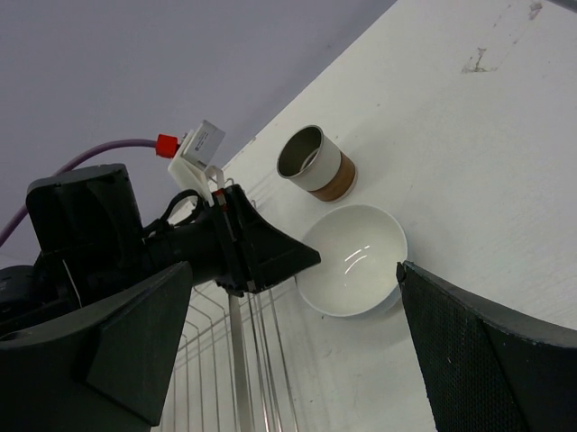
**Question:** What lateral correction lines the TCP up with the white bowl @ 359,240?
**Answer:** 7.0 cm right.

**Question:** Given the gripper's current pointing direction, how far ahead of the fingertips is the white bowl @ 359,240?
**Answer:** Close to 14.7 cm.

